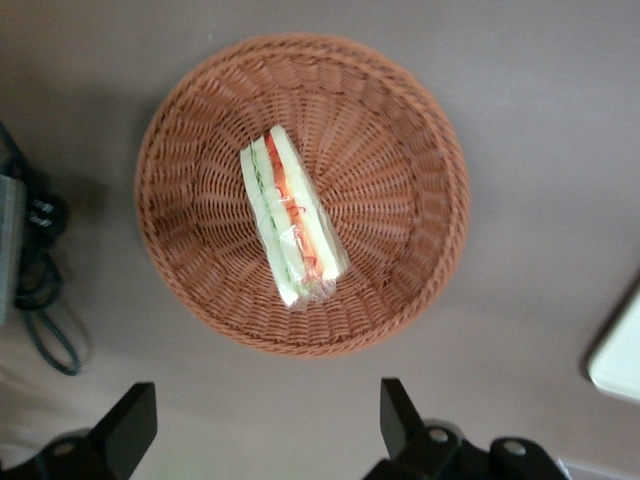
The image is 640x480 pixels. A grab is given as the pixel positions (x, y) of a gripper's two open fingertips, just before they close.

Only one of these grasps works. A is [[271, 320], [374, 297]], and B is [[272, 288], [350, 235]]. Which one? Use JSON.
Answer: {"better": "B", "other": "misses"}

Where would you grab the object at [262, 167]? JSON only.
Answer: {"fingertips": [[261, 259], [334, 221]]}

